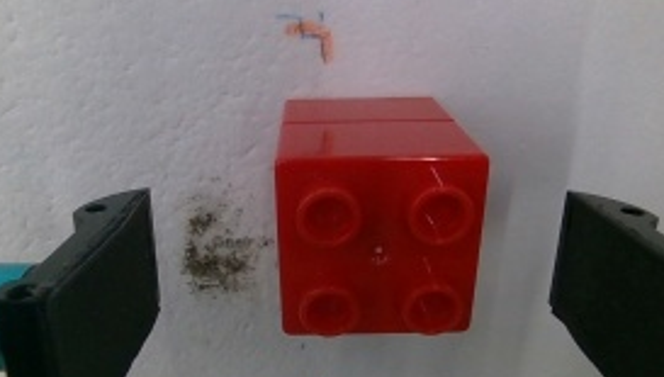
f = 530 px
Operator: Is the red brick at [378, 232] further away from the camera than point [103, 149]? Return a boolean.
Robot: False
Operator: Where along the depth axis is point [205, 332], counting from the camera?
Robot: ~13.1 centimeters
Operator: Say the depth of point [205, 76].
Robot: ~10.9 centimeters
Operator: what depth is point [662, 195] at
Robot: ~12.4 centimeters
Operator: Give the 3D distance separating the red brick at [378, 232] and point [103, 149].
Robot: ~6.9 centimeters
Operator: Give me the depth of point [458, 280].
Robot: ~8.0 centimeters
